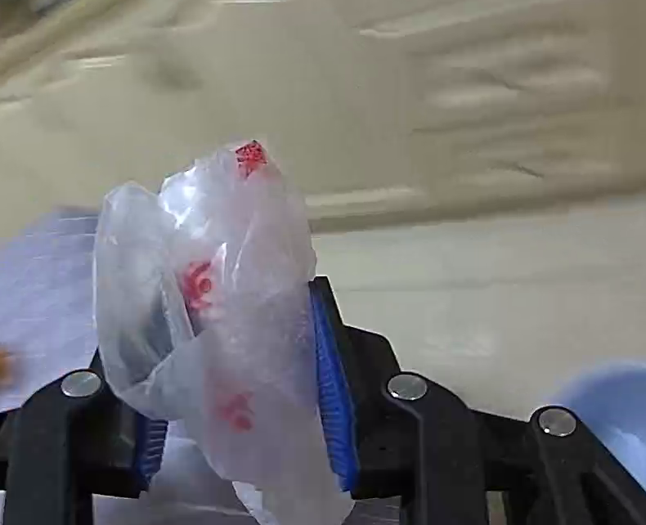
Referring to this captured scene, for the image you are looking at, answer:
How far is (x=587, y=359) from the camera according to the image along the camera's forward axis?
0.842m

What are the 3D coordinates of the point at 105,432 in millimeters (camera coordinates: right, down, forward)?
(-34, 29, 74)

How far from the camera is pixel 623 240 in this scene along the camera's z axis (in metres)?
0.913

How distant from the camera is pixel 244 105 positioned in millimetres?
926

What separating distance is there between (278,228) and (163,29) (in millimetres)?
837

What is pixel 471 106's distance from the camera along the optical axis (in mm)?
818

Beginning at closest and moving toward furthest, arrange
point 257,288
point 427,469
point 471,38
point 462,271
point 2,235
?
point 427,469
point 257,288
point 471,38
point 462,271
point 2,235

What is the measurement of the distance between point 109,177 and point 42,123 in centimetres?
23.8

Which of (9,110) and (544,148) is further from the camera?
(9,110)

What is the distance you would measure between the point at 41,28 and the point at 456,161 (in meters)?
0.887

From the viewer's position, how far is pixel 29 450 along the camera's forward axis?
62 millimetres

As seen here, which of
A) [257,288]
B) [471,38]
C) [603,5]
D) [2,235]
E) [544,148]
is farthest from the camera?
[2,235]

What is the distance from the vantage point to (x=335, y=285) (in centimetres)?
119.0

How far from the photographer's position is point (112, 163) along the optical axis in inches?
47.26

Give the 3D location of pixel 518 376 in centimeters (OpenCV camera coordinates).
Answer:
(37.0, 22.5, 89.1)

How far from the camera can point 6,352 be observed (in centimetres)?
36.3

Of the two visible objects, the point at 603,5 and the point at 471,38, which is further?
the point at 471,38

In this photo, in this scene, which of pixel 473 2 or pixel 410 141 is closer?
pixel 473 2

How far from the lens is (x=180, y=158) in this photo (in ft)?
3.681

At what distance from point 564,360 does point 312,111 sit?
0.672m

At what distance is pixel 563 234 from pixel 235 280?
1.037 metres

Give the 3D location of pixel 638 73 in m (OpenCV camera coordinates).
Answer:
(0.530, -0.272, 0.666)

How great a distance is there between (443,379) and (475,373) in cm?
6.4
